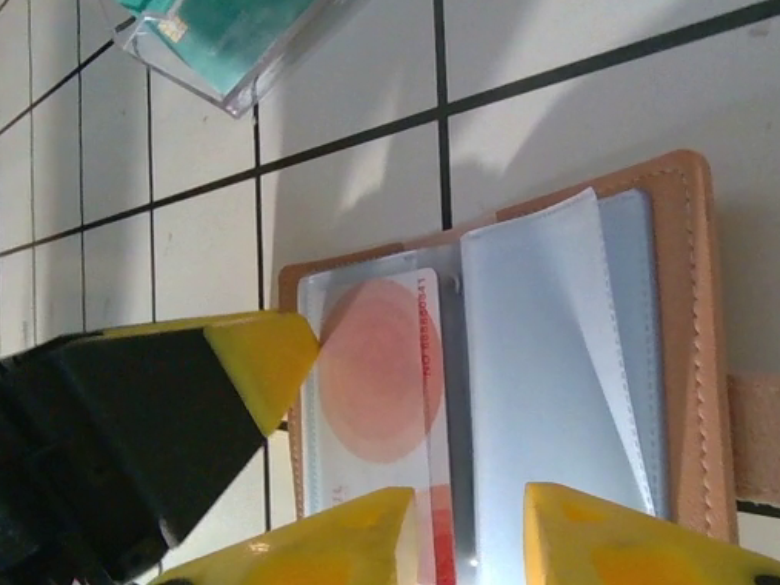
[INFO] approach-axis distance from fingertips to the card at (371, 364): 0.083 meters
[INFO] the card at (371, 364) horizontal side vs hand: left
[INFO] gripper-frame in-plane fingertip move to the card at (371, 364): 0.027 meters to the left, then 0.026 meters down
